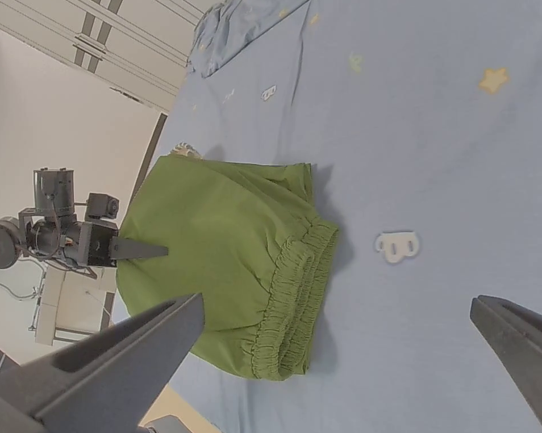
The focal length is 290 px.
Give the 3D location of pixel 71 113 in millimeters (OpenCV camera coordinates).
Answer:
(-2431, -1092, 3108)

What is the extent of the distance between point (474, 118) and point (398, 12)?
24.5cm

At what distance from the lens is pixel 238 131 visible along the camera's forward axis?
0.64 m

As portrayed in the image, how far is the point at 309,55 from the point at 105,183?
11.712 ft

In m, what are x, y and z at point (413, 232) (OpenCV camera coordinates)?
(0.136, 0.019, 0.265)

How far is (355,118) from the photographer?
1.199ft

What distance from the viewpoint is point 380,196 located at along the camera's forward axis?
1.000ft

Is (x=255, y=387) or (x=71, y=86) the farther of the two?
(x=71, y=86)

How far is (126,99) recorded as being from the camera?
346.9cm

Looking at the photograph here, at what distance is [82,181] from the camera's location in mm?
3234

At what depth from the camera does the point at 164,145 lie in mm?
1182

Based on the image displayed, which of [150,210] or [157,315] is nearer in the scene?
[157,315]

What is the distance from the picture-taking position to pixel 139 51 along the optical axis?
1719 mm

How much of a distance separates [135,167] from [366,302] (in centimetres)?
387.9

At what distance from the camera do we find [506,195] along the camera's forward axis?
0.20m

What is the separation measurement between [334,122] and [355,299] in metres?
0.24

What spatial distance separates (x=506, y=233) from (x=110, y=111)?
161.69 inches

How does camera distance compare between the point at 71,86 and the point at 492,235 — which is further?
the point at 71,86

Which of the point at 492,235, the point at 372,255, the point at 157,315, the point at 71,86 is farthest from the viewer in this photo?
the point at 71,86

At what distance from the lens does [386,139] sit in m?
0.32

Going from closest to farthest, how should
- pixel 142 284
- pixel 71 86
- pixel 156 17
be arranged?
pixel 142 284 < pixel 156 17 < pixel 71 86

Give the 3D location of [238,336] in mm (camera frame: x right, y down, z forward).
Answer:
(-39, 133, 328)

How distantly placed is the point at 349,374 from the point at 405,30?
438 mm
